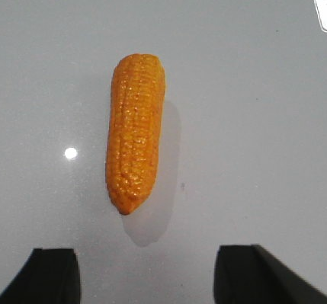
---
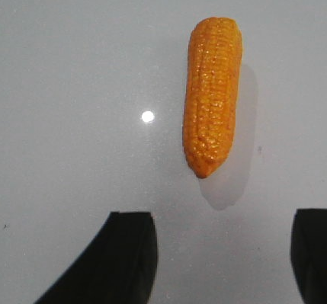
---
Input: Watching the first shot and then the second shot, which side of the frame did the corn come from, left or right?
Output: Left
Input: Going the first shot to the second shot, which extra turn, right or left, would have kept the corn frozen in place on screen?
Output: Right
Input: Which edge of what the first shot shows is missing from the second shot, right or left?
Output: Right
